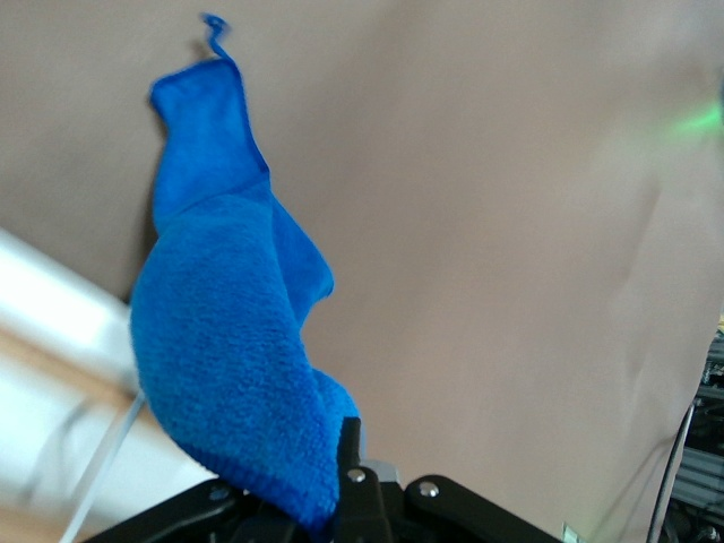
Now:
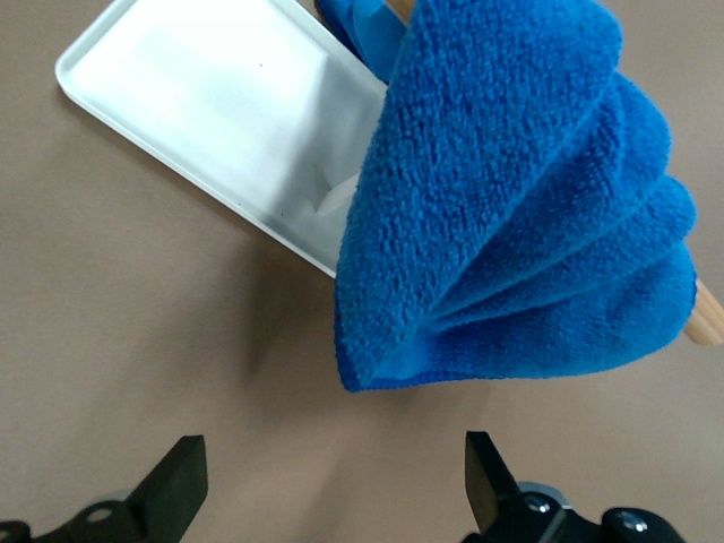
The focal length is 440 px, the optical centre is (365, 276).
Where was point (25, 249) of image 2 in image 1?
out of view
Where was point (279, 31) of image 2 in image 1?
[25, 268]
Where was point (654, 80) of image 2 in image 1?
[455, 244]
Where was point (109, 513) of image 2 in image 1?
on the gripper
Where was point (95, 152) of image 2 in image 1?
out of view
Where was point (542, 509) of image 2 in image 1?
on the gripper
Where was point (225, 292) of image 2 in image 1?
out of view
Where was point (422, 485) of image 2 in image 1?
out of view
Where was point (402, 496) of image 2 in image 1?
out of view
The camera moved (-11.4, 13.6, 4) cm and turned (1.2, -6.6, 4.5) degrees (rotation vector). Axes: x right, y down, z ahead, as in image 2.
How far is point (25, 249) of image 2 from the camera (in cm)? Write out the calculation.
In image 1: out of view, so can't triangulate
Estimated depth: about 16.4 cm
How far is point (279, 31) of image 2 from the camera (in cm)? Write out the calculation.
In image 1: (25, 268)
Lens distortion: small
Without the rotation = (25, 268) rotated by (-1.2, 6.6, -4.5) degrees = (100, 300)
Parallax in y = 300 - 31 = 269 px
Pixels from centre = 300 - 276 = 24 px
Depth = (focal length * move down - pixels from centre * move ahead) / parallax = (440 * 13.6 - 24 * 4) / 269 = (5984 - 96) / 269 = 5888 / 269 = 21.9 cm
